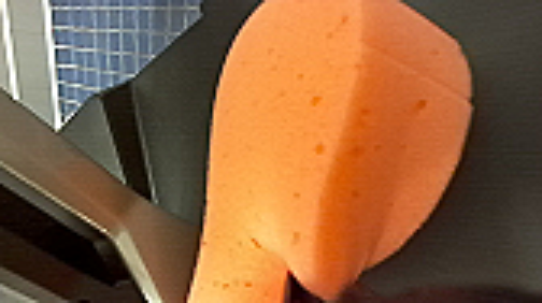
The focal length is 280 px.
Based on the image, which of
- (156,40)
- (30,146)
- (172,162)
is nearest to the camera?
(30,146)

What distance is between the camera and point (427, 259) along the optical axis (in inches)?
7.54

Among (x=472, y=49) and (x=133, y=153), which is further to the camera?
(x=133, y=153)

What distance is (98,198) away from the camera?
166mm

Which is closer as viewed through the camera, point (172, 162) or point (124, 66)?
point (172, 162)

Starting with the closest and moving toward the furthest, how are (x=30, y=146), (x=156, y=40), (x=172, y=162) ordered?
1. (x=30, y=146)
2. (x=172, y=162)
3. (x=156, y=40)

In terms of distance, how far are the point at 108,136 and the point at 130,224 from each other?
9.42 inches

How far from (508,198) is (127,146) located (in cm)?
38.7

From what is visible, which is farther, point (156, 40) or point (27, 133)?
point (156, 40)

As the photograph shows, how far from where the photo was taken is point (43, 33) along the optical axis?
844 mm

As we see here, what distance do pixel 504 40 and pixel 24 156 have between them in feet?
0.895

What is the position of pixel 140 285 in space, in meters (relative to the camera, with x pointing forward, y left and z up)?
(0.167, 0.073, -0.078)

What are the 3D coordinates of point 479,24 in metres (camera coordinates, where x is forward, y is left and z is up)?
(0.165, -0.128, 0.077)

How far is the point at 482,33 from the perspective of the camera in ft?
0.540

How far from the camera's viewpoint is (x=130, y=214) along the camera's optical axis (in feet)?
0.574

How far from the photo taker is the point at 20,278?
0.141 meters

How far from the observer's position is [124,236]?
0.551ft

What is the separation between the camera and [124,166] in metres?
0.362

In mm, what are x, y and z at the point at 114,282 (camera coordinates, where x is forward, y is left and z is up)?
(171, 91, -78)

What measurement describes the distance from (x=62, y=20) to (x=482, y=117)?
40.26 inches

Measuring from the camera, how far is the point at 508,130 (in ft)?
0.533
